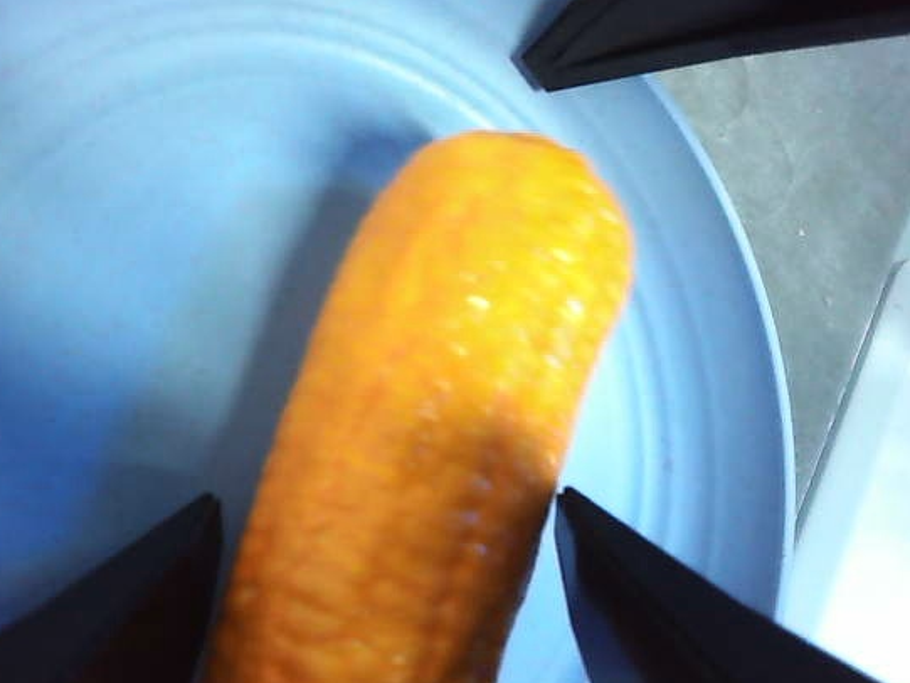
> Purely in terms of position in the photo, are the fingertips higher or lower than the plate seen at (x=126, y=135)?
lower
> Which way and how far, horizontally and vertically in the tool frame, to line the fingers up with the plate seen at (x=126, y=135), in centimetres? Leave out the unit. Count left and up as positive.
(4.8, 5.5)
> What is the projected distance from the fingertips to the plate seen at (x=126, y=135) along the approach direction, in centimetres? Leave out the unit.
3.5
